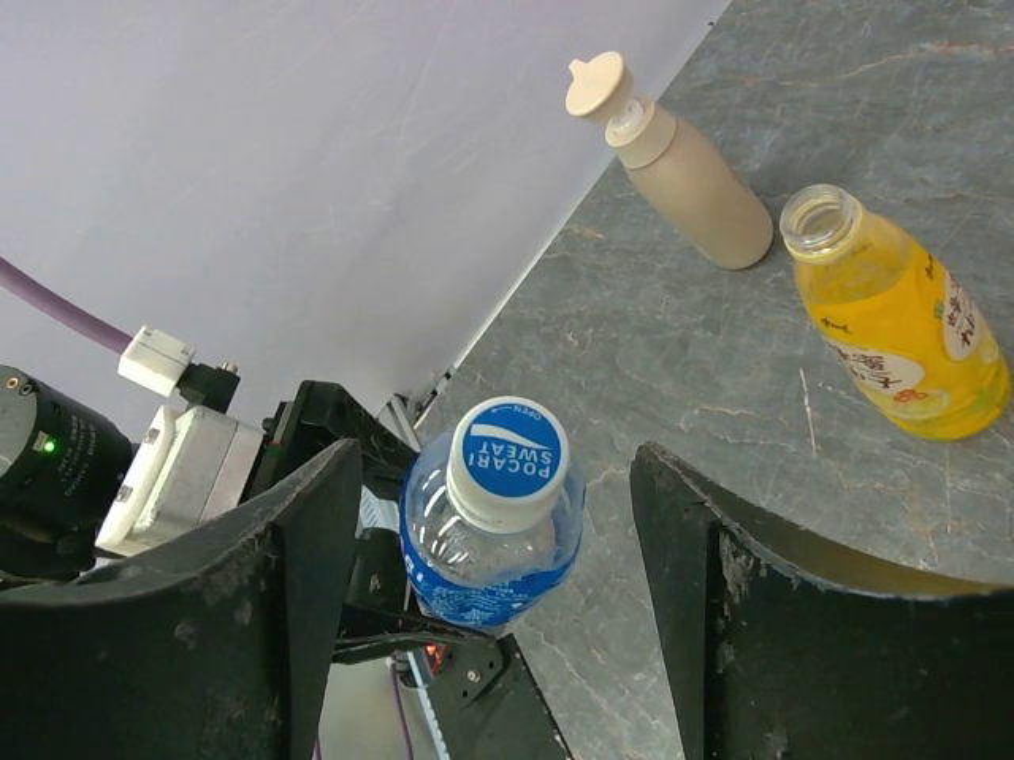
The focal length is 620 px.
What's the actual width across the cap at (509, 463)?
28 mm
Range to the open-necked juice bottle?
277 mm
